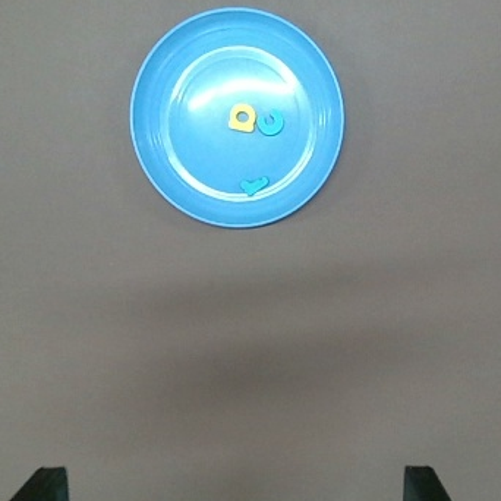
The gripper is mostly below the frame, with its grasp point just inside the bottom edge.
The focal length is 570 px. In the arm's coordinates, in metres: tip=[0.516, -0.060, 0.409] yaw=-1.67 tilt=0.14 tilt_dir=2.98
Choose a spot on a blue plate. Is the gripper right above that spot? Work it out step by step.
Blue plate: pixel (235, 107)
Spot straight below the gripper: (267, 231)
Offset right in the image ~ -0.028 m
Offset up in the image ~ 0.120 m
Image right, in the arm's axes = (cos(yaw), sin(yaw)) = (cos(-1.67), sin(-1.67)) = (-0.099, -0.995)
Image up, in the arm's axes = (-sin(yaw), cos(yaw)) = (0.995, -0.099)
Move = offset right * image right + offset up * image up = -0.028 * (-0.099, -0.995) + 0.120 * (0.995, -0.099) = (0.122, 0.016) m
New position = tip + move = (0.516, -0.060) + (0.122, 0.016) = (0.638, -0.044) m
Length of the move = sqrt(0.122**2 + 0.016**2) = 0.123 m
Lined up (within 0.02 m)? 0.123 >= 0.02, so no
